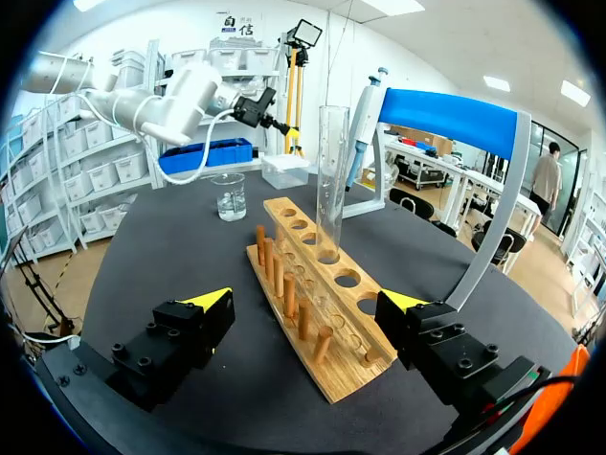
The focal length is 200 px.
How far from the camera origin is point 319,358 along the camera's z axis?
0.148m

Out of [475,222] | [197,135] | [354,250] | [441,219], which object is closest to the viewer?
[354,250]

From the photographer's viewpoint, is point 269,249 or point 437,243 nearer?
point 269,249

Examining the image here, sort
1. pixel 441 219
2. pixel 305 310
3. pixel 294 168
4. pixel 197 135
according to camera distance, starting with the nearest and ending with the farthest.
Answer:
pixel 305 310, pixel 294 168, pixel 441 219, pixel 197 135

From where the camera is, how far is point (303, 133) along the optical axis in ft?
7.766

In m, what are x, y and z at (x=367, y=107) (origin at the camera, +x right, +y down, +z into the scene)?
(0.102, -0.190, 0.270)

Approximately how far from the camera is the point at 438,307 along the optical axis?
66 mm

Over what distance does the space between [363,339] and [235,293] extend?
0.164m

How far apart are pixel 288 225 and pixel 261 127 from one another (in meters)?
2.242

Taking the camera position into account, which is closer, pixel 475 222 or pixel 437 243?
pixel 437 243

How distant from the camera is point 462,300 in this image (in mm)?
178

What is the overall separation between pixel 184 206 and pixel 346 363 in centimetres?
47.7

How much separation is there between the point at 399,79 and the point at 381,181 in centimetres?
357.9

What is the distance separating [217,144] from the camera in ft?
6.114

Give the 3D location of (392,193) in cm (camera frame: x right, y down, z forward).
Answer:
(55.9, -21.2, 115.7)

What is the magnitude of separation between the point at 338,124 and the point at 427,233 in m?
0.358

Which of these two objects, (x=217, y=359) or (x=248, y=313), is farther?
(x=248, y=313)

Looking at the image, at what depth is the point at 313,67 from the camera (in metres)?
1.931

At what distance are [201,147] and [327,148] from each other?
2120 mm

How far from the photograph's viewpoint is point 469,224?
203.6 centimetres

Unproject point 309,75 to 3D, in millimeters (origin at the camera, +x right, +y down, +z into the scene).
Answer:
(74, -1868, 1971)

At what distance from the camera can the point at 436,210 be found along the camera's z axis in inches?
72.31

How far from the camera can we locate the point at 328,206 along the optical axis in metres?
0.155
